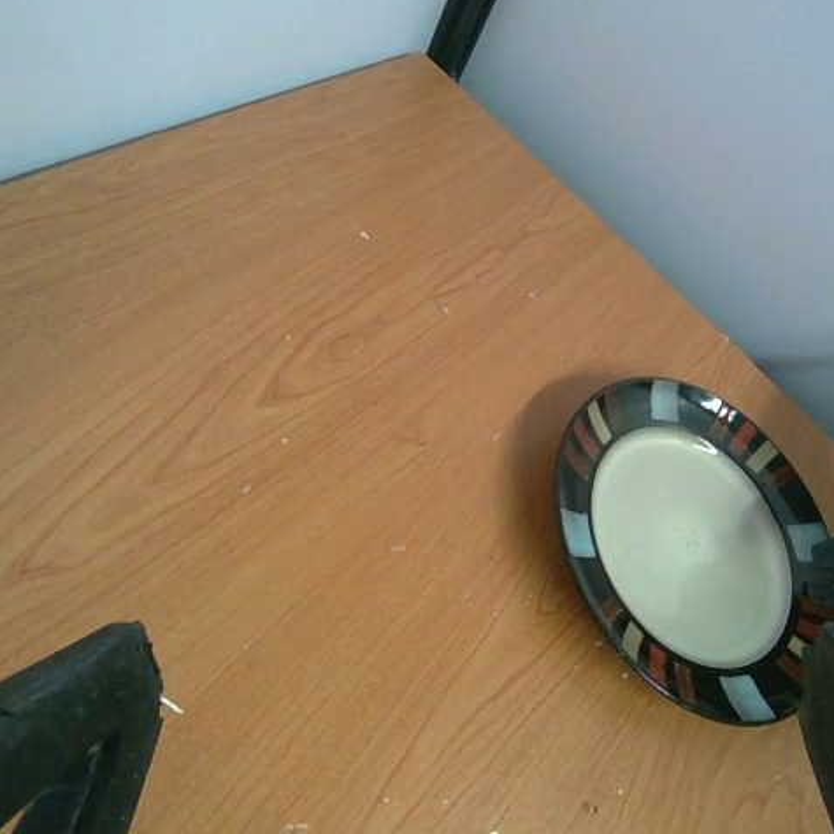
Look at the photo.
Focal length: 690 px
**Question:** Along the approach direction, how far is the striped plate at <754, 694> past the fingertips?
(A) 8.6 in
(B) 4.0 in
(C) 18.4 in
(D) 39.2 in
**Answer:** A

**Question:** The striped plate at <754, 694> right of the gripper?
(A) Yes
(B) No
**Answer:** A

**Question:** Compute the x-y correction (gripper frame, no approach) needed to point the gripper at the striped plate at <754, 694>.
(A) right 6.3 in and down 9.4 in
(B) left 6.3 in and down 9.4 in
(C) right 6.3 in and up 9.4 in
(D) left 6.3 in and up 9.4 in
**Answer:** A

